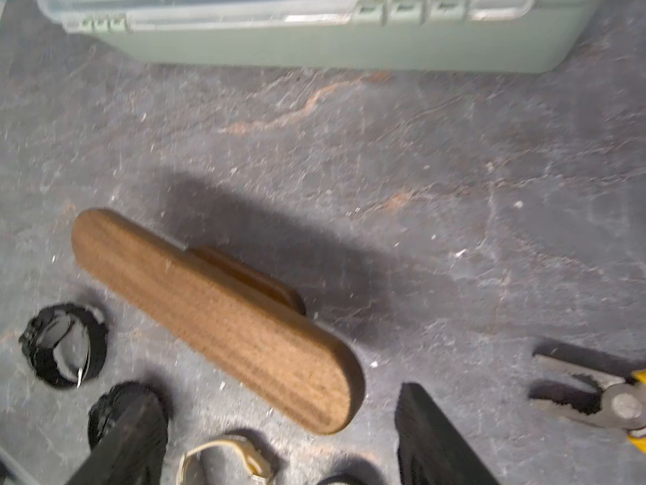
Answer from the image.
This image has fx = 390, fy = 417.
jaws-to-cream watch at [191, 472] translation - 0.067 metres to the left, 0.231 metres down, 0.127 metres forward
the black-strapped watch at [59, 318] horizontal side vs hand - Left
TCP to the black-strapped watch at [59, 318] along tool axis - 0.244 metres
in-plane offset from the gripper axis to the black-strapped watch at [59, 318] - 0.221 metres to the left, 0.187 metres down
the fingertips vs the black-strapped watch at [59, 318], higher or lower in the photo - Lower
